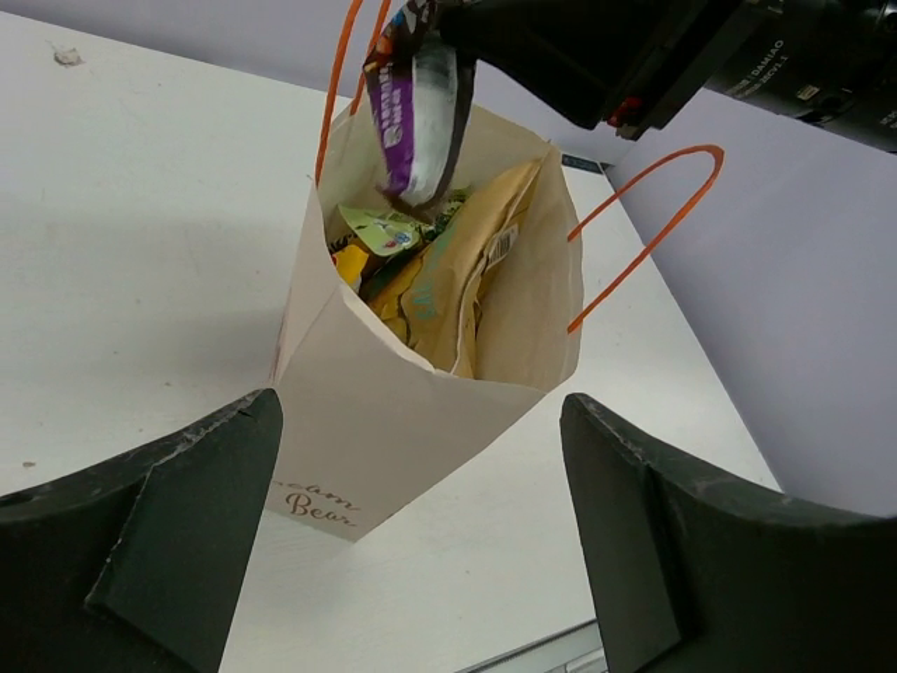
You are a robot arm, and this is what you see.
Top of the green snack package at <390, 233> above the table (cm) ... 21.9
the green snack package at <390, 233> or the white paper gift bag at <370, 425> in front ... white paper gift bag
